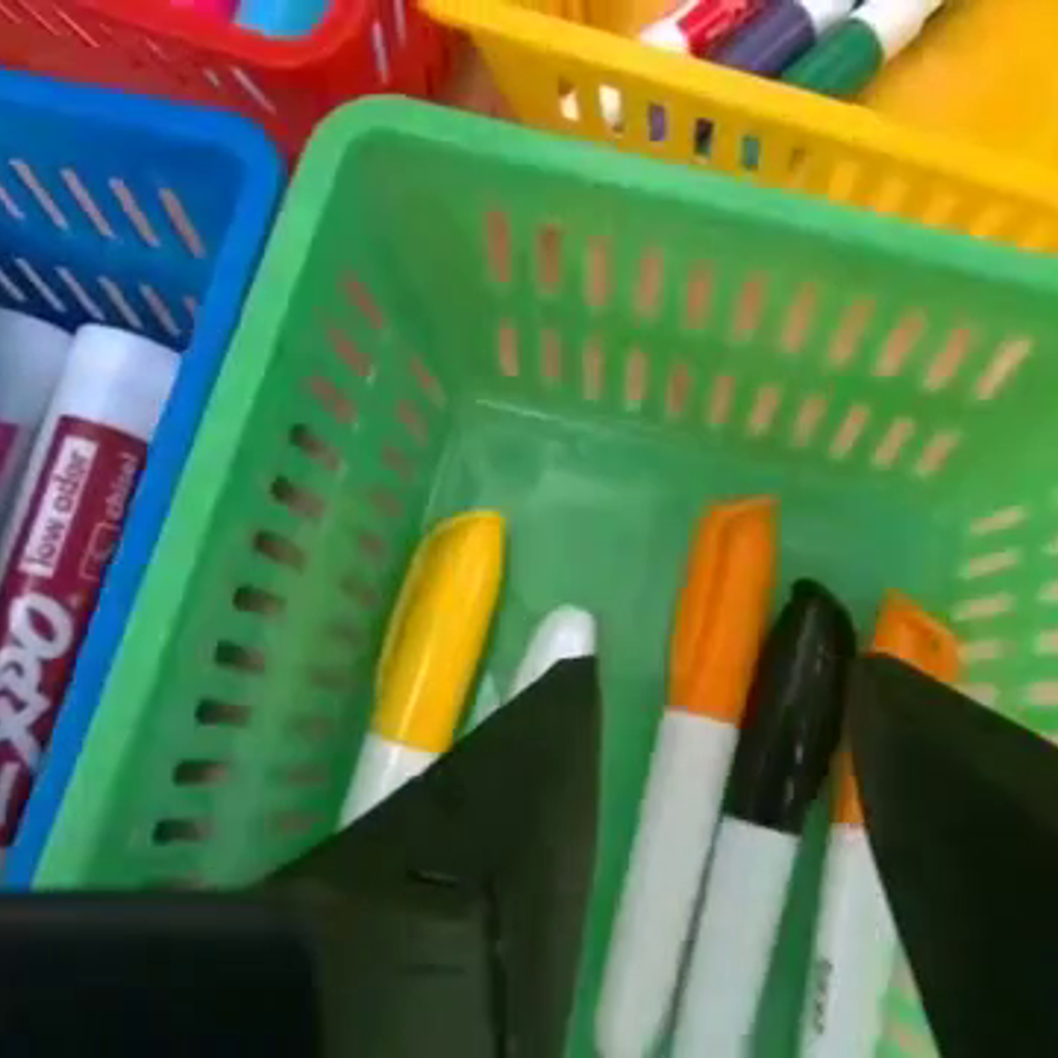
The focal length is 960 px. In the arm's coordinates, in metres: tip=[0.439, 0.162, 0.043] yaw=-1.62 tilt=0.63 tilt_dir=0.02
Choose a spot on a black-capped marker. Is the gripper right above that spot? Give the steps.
Black-capped marker: at (794, 706)
Spot straight below the gripper: (728, 728)
Error right in the picture ≈ 0.010 m
Error up in the picture ≈ 0.003 m
Picture right, in the arm's axes = (cos(yaw), sin(yaw)) = (cos(-1.62), sin(-1.62)) = (-0.049, -0.999)
Picture up, in the arm's axes = (-sin(yaw), cos(yaw)) = (0.999, -0.049)
Move = error right * picture right + error up * picture up = 0.010 * (-0.049, -0.999) + 0.003 * (0.999, -0.049) = (0.003, -0.010) m
Goal = tip + move = (0.439, 0.162) + (0.003, -0.010) = (0.442, 0.152) m
Distance to move = sqrt(0.003^2 + (-0.010)^2) = 0.010 m
Lined up (within 0.02 m)? 0.010 < 0.02, so yes
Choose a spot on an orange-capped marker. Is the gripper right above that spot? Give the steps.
Orange-capped marker: at (853, 956)
Spot straight below the gripper: (728, 728)
Error right in the picture ≈ 0.018 m
Error up in the picture ≈ -0.032 m
Picture right, in the arm's axes = (cos(yaw), sin(yaw)) = (cos(-1.62), sin(-1.62)) = (-0.049, -0.999)
Picture up, in the arm's axes = (-sin(yaw), cos(yaw)) = (0.999, -0.049)
Move = error right * picture right + error up * picture up = 0.018 * (-0.049, -0.999) + (-0.032) * (0.999, -0.049) = (-0.033, -0.016) m
Goal = tip + move = (0.439, 0.162) + (-0.033, -0.016) = (0.406, 0.146) m
Distance to move = sqrt((-0.033)^2 + (-0.016)^2) = 0.037 m
Lined up (within 0.02 m)? 0.037 >= 0.02, so no
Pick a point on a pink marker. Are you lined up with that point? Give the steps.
Pink marker: at (121, 368)
Spot straight below the gripper: (728, 728)
Error right in the picture ≈ -0.095 m
Error up in the picture ≈ 0.056 m
Picture right, in the arm's axes = (cos(yaw), sin(yaw)) = (cos(-1.62), sin(-1.62)) = (-0.049, -0.999)
Picture up, in the arm's axes = (-sin(yaw), cos(yaw)) = (0.999, -0.049)
Move = error right * picture right + error up * picture up = -0.095 * (-0.049, -0.999) + 0.056 * (0.999, -0.049) = (0.061, 0.092) m
Goal = tip + move = (0.439, 0.162) + (0.061, 0.092) = (0.500, 0.254) m
Distance to move = sqrt(0.061^2 + 0.092^2) = 0.110 m
Lined up (within 0.02 m)? 0.110 >= 0.02, so no
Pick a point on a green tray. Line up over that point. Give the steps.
Green tray: at (577, 336)
Spot straight below the gripper: (728, 728)
Error right in the picture ≈ -0.022 m
Error up in the picture ≈ 0.058 m
Picture right, in the arm's axes = (cos(yaw), sin(yaw)) = (cos(-1.62), sin(-1.62)) = (-0.049, -0.999)
Picture up, in the arm's axes = (-sin(yaw), cos(yaw)) = (0.999, -0.049)
Move = error right * picture right + error up * picture up = -0.022 * (-0.049, -0.999) + 0.058 * (0.999, -0.049) = (0.059, 0.019) m
Goal = tip + move = (0.439, 0.162) + (0.059, 0.019) = (0.498, 0.181) m
Distance to move = sqrt(0.059^2 + 0.019^2) = 0.062 m
Lined up to begin with (within 0.02 m)? 0.062 >= 0.02, so no
